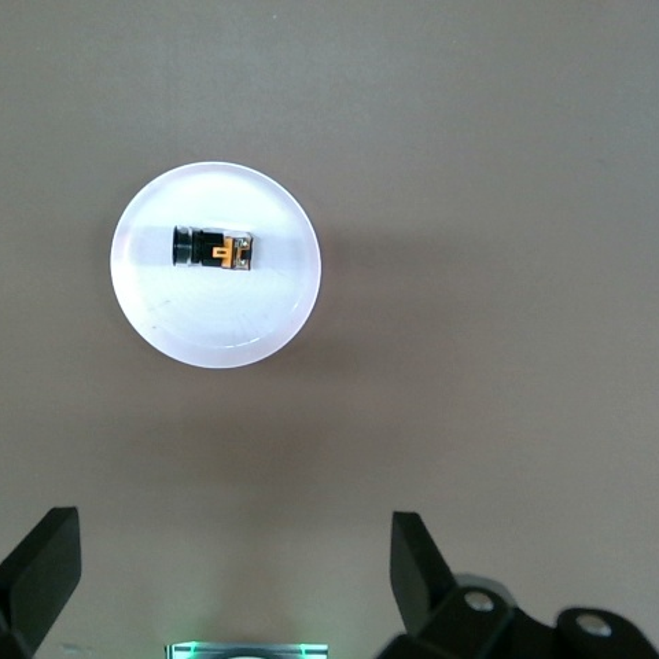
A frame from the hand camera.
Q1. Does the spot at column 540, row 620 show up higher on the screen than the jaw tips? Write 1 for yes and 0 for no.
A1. 0.

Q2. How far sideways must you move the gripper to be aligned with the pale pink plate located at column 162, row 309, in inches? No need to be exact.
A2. Something like 4 inches left.

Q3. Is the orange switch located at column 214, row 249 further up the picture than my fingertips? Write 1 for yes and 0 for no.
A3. 1.

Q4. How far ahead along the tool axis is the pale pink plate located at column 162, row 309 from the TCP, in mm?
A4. About 341 millimeters.

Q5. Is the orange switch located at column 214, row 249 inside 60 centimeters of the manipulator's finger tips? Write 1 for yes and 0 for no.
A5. 1

